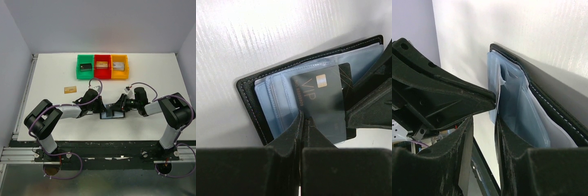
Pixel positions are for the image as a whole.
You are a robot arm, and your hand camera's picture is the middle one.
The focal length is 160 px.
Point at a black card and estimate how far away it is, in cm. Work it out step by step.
Location: (321, 102)
Endpoints: (304, 111), (343, 102)
Apparent size = √((343 − 304)² + (111 − 102)²) = 40 px
True size ≈ 3.9 cm
Depth = focal length × true size / apparent size = 160 × 3.9 / 40 = 15.6 cm
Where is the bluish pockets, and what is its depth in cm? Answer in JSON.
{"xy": [278, 102], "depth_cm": 13.6}
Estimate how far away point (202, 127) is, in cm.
11.4
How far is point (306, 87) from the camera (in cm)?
14.0
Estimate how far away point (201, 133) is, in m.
0.114
